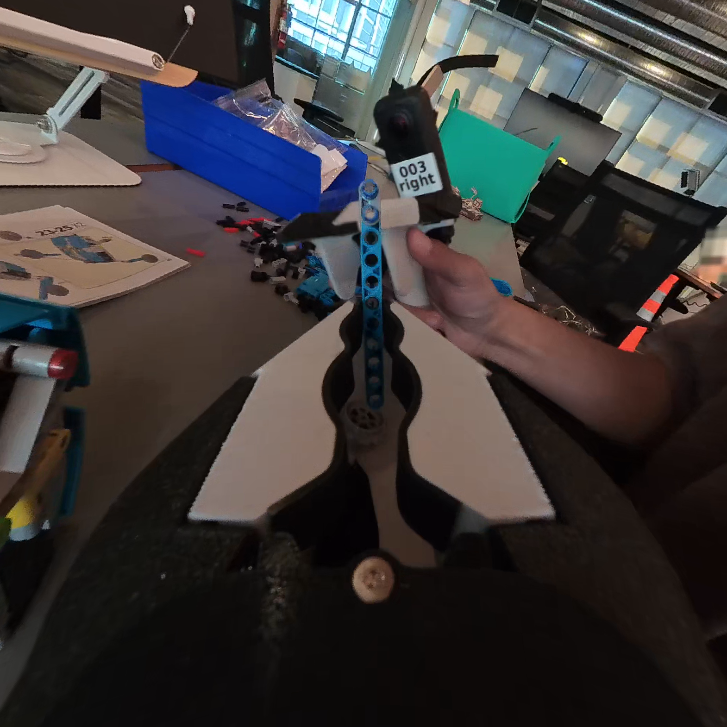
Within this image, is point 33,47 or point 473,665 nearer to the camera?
point 473,665

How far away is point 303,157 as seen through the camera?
1.550ft

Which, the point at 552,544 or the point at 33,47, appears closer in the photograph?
the point at 552,544

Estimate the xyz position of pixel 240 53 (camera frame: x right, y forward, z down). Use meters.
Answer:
(-0.490, 1.420, -1.242)

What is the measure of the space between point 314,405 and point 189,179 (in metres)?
0.563

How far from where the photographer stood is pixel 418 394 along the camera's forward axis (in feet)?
0.302

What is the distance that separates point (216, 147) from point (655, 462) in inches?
24.39

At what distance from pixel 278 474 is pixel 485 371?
57 millimetres

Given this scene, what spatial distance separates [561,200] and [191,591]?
12.130 ft

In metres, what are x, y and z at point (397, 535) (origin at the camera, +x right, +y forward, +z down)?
(0.020, 0.221, 0.098)

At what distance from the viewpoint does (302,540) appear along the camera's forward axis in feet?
0.246

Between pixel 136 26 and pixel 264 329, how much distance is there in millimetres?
329

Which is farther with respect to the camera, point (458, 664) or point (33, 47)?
point (33, 47)

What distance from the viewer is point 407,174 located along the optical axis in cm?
30.0

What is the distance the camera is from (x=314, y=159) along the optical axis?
1.537 feet

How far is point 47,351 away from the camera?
9.7cm

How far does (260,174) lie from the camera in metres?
0.510

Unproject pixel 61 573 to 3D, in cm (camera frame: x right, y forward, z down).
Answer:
(-11.8, 15.8, 8.2)

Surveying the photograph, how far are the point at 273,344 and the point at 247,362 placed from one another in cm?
3.3

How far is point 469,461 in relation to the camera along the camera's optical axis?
7.4 centimetres

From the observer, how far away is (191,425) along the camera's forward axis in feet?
0.273
